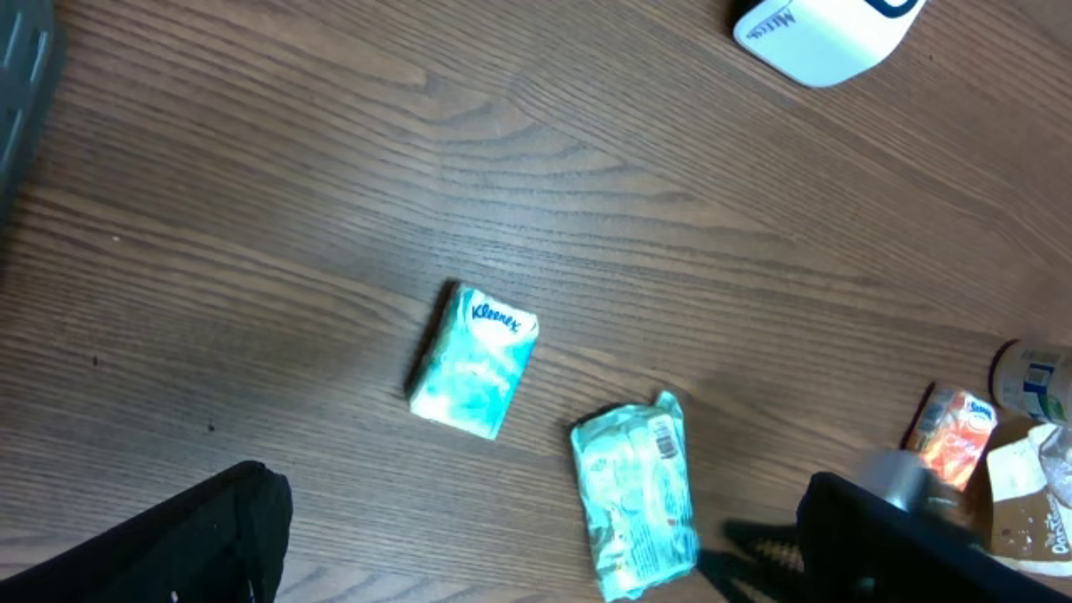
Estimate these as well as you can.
### Fingers open to 30 mm. Is the small teal pack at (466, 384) too wide for them? (Y/N)
Y

### To get to the small teal pack in this view, which way must the packet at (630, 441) slide, left or right?
left

### What camera-frame translation would place the small teal pack at (466, 384) exactly where the barcode at (660, 426) is (left/right, up/down, forward/back)? Roughly is fine.
right: 116 mm, down: 34 mm, forward: 48 mm

